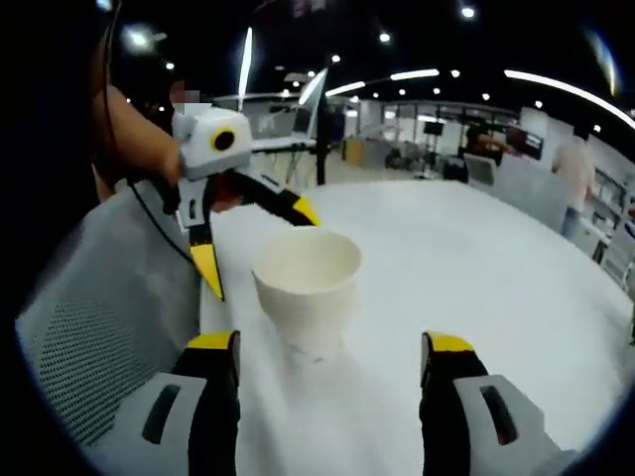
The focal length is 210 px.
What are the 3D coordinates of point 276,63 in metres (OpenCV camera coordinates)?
(-1.181, -4.107, 3.457)

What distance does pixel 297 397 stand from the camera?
140mm

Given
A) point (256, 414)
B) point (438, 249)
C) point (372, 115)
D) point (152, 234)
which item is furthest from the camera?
point (372, 115)

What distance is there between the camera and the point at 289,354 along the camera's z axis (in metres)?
0.179

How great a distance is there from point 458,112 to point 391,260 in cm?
609.3

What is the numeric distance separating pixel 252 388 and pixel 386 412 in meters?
0.116

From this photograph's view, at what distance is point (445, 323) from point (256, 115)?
695.4 centimetres

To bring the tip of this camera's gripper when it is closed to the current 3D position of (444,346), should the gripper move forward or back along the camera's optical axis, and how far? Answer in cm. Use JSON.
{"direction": "back", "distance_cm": 4.2}

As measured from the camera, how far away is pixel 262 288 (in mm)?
117

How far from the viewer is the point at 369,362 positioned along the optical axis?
17.3 centimetres

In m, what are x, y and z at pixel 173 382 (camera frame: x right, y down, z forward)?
(-0.060, 0.054, 0.050)

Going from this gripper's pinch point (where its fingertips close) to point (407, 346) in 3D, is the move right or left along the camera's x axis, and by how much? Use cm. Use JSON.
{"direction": "right", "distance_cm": 7.1}

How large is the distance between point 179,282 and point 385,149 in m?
5.728

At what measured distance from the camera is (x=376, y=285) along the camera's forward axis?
27.2cm

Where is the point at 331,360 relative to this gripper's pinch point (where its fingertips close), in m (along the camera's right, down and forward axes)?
(-0.007, 0.057, 0.048)

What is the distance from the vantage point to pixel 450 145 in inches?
177.85

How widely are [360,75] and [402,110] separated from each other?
58.13 inches

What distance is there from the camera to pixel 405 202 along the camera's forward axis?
57.8 centimetres

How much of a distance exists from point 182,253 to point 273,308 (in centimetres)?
24.4

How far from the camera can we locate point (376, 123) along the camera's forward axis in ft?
16.550

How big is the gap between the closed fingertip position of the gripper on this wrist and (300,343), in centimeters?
3.4

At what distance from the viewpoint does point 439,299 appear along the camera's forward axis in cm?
24.5

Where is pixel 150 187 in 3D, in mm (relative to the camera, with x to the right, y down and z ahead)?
(-269, -82, 228)

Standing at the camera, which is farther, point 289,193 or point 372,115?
point 372,115

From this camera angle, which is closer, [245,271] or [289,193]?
[289,193]

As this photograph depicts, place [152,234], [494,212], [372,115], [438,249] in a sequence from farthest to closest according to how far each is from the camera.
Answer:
[372,115] → [494,212] → [438,249] → [152,234]
